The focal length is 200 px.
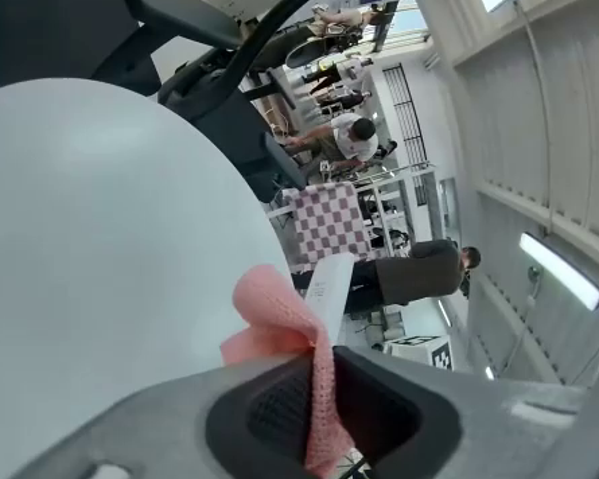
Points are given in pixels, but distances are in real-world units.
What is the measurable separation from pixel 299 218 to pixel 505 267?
3331 mm

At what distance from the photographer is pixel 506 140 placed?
64.82 inches

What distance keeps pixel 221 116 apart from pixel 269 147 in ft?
1.023

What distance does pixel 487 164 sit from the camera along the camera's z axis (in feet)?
7.117

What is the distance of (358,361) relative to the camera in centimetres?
8.0

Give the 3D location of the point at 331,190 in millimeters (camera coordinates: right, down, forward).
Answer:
(236, -369, 1483)

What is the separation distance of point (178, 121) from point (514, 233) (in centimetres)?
349.9

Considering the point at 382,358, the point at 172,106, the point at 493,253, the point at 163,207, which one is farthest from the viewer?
the point at 493,253

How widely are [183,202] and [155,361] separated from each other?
0.160 metres

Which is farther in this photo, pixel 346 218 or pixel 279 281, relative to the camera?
pixel 346 218

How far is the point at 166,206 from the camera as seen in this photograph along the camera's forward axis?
19.4 cm

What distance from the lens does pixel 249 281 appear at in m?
0.122

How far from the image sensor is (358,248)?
1485 mm

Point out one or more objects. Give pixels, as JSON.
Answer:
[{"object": "remote control", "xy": [329, 285]}, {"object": "cloth", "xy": [282, 320]}]

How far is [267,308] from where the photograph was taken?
113 mm

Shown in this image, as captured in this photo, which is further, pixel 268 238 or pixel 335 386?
pixel 268 238

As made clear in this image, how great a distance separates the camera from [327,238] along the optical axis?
156.0cm

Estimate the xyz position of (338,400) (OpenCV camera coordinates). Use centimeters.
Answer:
(1.8, 8.3, 8.6)
